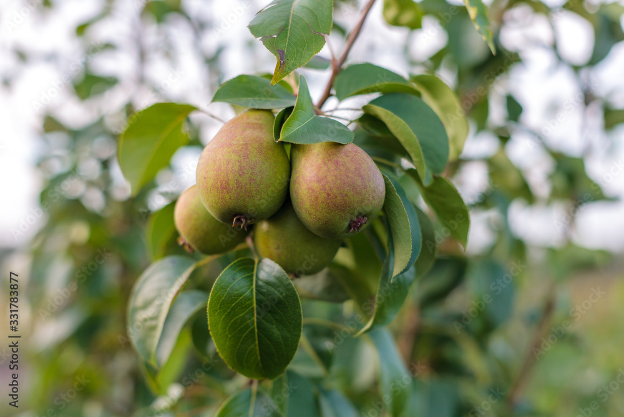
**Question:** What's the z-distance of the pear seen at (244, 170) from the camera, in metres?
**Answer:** around 0.300 metres

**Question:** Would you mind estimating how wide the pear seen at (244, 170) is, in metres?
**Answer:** around 0.053 metres

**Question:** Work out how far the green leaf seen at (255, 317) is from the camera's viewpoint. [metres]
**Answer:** around 0.329 metres

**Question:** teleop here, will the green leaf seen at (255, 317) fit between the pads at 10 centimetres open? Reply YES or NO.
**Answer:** YES

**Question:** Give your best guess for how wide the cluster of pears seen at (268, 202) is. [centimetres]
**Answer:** around 11.8 centimetres

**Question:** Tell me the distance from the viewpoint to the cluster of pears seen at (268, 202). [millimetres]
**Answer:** around 310 millimetres

